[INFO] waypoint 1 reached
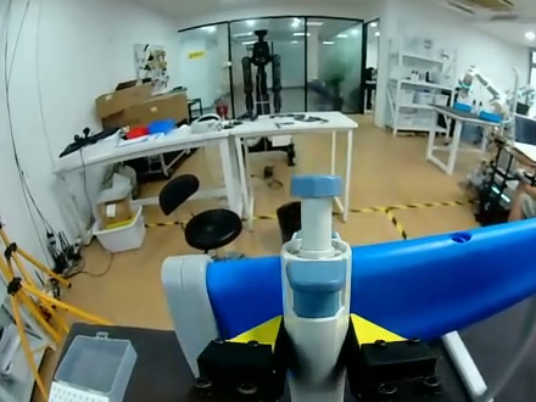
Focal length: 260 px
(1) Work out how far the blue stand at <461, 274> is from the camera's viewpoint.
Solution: I'd say 0.3 ft.
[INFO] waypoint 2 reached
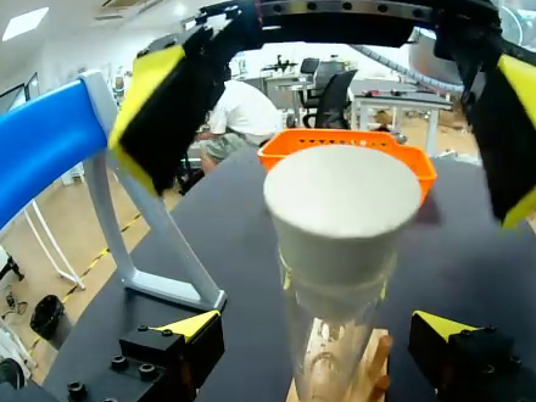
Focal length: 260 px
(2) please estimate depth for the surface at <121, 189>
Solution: 8.9 ft or so.
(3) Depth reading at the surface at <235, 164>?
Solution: 2.1 ft.
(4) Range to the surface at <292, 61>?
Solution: Around 14.9 ft.
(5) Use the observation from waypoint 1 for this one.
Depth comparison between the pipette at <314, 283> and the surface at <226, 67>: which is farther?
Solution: I'd go with the surface at <226, 67>.
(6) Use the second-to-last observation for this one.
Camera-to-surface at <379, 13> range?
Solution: The camera is 11.5 ft from the surface at <379, 13>.
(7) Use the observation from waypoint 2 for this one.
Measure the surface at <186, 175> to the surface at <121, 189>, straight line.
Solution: ~3.3 ft
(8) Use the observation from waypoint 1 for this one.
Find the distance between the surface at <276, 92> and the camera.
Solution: Somewhere near 9.3 ft.
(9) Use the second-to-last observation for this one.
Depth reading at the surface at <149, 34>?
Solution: Around 11.2 ft.
